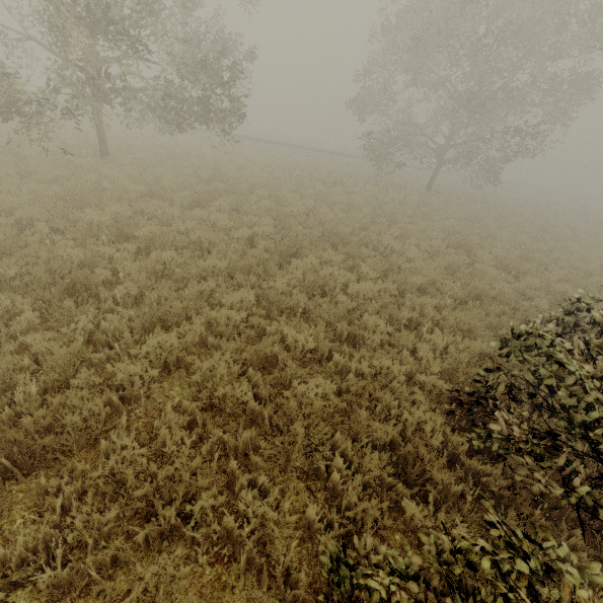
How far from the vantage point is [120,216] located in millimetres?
8958

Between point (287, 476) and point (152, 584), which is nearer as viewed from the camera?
point (152, 584)

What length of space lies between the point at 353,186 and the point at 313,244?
1144cm

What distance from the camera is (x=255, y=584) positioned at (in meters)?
2.87

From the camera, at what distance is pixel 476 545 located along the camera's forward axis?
5.82 ft

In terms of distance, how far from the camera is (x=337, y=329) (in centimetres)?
640

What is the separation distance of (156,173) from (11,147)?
17.2 ft

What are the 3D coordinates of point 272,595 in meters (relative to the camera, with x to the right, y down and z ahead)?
(-0.27, 2.63, 2.95)

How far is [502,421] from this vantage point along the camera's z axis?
134 inches

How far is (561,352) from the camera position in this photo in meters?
3.51

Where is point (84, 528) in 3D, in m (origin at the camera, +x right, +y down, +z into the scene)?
(-1.94, 2.02, 2.90)

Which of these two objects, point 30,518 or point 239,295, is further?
point 239,295

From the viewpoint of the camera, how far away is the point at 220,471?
381 cm

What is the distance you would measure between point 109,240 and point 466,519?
352 inches

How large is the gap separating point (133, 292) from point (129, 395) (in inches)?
76.1

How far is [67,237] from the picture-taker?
7726 mm

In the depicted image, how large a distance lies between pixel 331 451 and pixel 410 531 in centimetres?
118

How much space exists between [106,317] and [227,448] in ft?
10.5

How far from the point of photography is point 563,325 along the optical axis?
605 centimetres

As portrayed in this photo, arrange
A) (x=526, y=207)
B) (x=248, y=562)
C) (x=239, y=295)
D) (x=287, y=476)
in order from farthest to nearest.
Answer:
(x=526, y=207) > (x=239, y=295) > (x=287, y=476) > (x=248, y=562)

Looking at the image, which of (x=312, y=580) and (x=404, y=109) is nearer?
(x=312, y=580)

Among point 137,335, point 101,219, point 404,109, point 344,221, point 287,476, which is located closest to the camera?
point 287,476

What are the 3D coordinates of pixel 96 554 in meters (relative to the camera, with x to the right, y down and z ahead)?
(-1.83, 2.26, 2.91)
